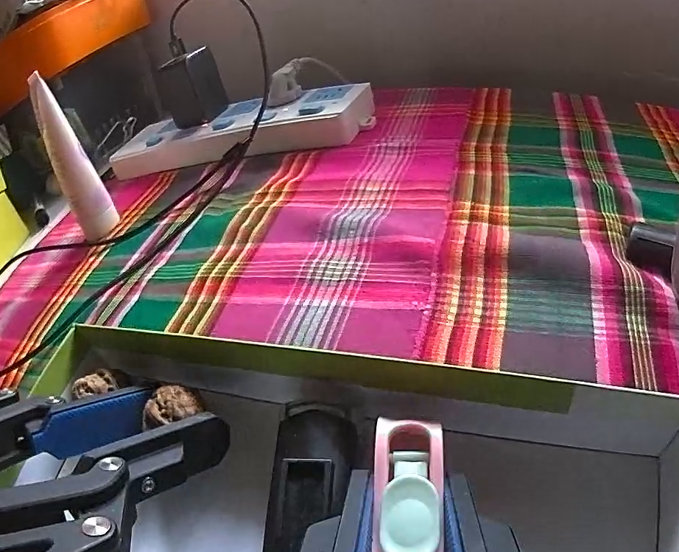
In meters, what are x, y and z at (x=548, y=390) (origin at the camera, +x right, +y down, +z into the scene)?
(0.055, 0.029, 0.107)

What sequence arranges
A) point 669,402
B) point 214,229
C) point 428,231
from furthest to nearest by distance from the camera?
1. point 214,229
2. point 428,231
3. point 669,402

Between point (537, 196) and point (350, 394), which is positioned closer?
point (350, 394)

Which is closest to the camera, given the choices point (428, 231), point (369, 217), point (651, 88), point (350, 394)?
point (350, 394)

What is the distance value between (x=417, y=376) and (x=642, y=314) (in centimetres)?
10.7

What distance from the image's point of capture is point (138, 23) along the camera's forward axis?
466mm

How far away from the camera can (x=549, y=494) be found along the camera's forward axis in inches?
4.41

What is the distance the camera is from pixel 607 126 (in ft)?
0.95

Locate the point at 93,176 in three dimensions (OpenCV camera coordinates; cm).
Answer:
(-18.9, -8.4, 30.8)

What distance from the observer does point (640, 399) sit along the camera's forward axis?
9.6cm

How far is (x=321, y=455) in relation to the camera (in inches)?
4.74

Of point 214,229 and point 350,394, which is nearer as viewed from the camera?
point 350,394

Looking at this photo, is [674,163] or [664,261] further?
[674,163]

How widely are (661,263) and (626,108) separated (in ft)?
0.72

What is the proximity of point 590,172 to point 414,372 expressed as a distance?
20.0 cm

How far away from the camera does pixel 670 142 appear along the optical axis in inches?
10.29

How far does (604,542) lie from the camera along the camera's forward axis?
0.315ft

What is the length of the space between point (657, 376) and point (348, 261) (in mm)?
146

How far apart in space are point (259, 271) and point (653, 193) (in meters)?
0.23

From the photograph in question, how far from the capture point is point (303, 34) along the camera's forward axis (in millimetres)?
465

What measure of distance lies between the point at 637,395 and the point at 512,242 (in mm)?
113

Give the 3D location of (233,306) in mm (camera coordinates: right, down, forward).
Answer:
(-51, 13, 214)

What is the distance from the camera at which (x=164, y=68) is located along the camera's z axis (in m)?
0.35
